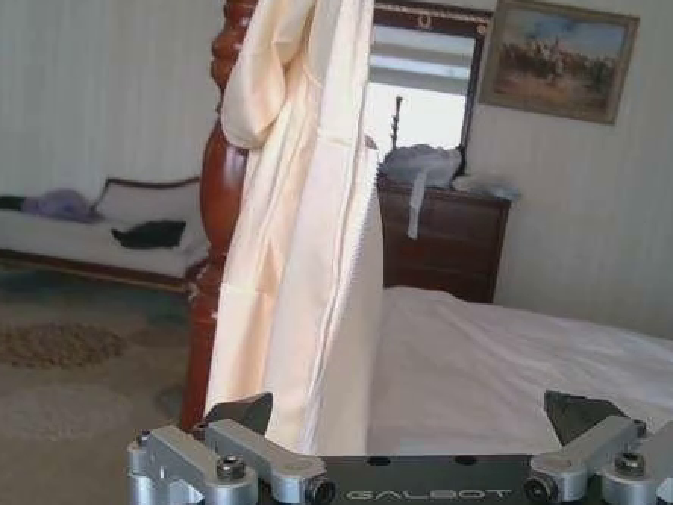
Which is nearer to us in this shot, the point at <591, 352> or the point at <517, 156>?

the point at <591, 352>

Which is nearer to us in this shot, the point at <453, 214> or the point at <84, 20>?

the point at <453, 214>

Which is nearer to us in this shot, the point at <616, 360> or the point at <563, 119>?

the point at <616, 360>

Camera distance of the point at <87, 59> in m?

about 3.71 meters

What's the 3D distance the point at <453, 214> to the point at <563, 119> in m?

about 0.98 meters

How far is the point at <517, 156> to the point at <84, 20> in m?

about 2.71 meters

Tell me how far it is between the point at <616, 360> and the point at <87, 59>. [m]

about 3.49 meters

